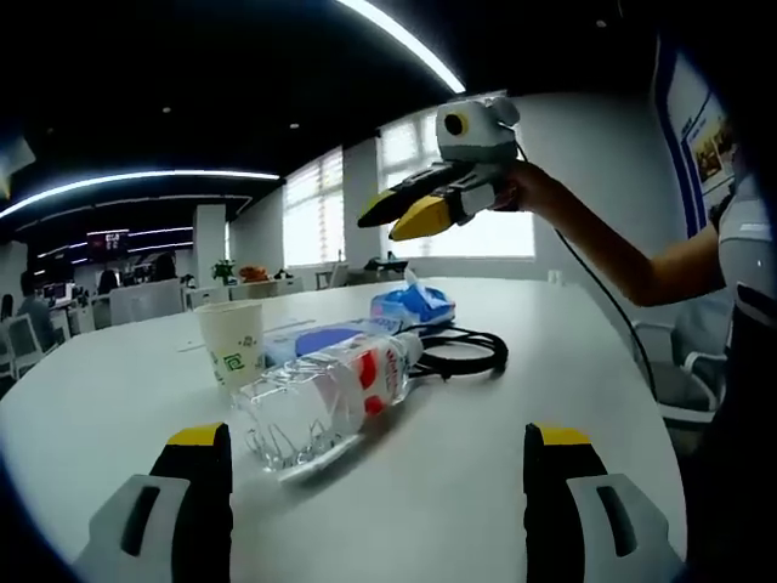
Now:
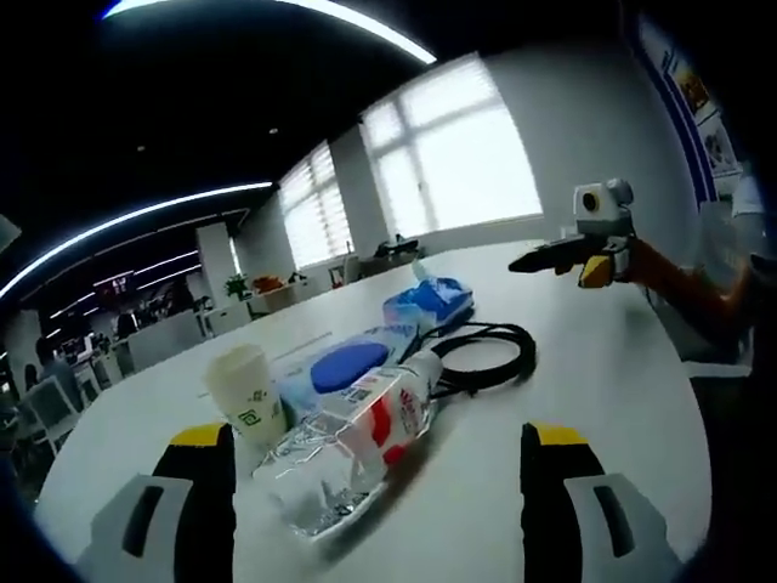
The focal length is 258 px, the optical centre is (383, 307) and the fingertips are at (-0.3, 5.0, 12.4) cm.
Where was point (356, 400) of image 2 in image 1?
[347, 348]
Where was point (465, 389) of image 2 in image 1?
[440, 373]
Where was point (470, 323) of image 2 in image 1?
[452, 328]
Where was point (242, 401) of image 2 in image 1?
[231, 343]
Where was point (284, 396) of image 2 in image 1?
[269, 354]
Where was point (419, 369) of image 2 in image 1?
[404, 343]
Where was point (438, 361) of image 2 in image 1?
[420, 346]
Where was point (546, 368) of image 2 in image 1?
[519, 373]
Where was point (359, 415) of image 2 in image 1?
[350, 360]
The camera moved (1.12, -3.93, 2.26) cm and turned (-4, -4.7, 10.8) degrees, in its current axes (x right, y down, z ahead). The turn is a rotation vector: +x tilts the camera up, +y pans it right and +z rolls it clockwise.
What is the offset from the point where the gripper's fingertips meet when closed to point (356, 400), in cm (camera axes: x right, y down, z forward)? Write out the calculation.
In image 1: (347, 348)
Lens distortion: small
Corrected for the turn = (347, 348) rotated by (4, 4.7, -10.8) degrees = (375, 334)
Parallax in y = 334 - 400 = -66 px
Pixels from centre = 334 - 307 = 27 px
Depth = (focal length * move down - pixels from centre * move ahead) / parallax = (258 * (-3.93) - 27 * 2.26) / (-66) = (-1013.94 - 61.02) / (-66) = -1074.96 / (-66) = 16.3 cm
Right of the camera ≈ -1.8 cm
Down from the camera ≈ 6.1 cm
Offset = (right, down, depth) - fingertips = (-1.8, 6.1, 16.3) - (-0.3, 5.0, 12.4) = (-1.5, 1.1, 3.9) cm
Is that point where the fingertips would close? no
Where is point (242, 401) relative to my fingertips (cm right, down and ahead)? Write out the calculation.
In image 1: (231, 343)
Lens distortion: too large to triangulate
Estimated depth ≈ 18.3 cm
Right of the camera ≈ -11.9 cm
Down from the camera ≈ 7.9 cm
Offset = (right, down, depth) - fingertips = (-11.9, 7.9, 18.3) - (-0.3, 5.0, 12.4) = (-11.6, 2.9, 5.9) cm
Is that point where the fingertips would close? no
